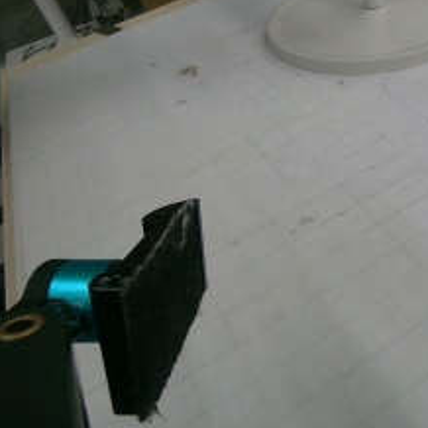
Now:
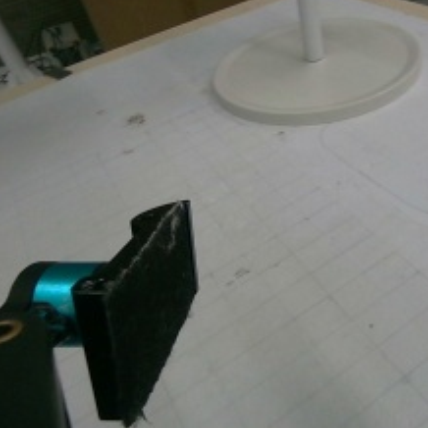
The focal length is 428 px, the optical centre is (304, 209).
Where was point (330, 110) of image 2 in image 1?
[395, 58]
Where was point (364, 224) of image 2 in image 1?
out of view
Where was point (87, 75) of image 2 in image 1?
[136, 30]
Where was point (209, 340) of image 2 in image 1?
[273, 287]
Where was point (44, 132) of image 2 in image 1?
[98, 85]
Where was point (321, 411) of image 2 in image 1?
[397, 362]
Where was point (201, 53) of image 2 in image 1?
[252, 6]
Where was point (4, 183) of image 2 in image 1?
[62, 133]
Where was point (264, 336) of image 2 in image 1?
[332, 285]
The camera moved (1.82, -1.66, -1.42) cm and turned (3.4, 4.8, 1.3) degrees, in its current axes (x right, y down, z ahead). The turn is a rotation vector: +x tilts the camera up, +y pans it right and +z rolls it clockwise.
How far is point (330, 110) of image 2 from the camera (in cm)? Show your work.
Same point in image 1: (395, 58)
Lens distortion: small
Without the rotation = (395, 58) rotated by (-3.4, -4.8, -1.3) degrees = (354, 86)
Parallax in x = 354 - 330 = 24 px
Pixels from centre = 354 - 304 = 50 px
Depth = (focal length * move right - pixels from centre * move ahead) / parallax = (428 * 1.82 - 50 * (-1.42)) / 24 = (778.96 - (-71)) / 24 = 849.96 / 24 = 35.4 cm
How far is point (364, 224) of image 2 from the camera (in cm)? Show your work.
Same point in image 1: out of view, so can't triangulate
Depth ≈ 26.9 cm
